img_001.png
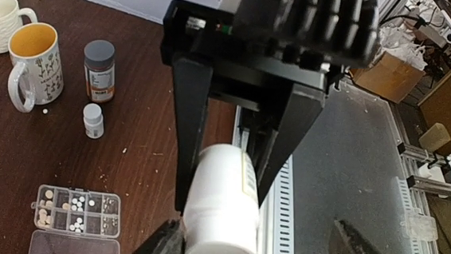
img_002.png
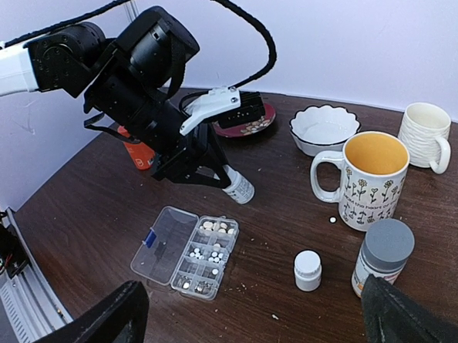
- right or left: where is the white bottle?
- right
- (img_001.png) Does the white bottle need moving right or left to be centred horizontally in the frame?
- right
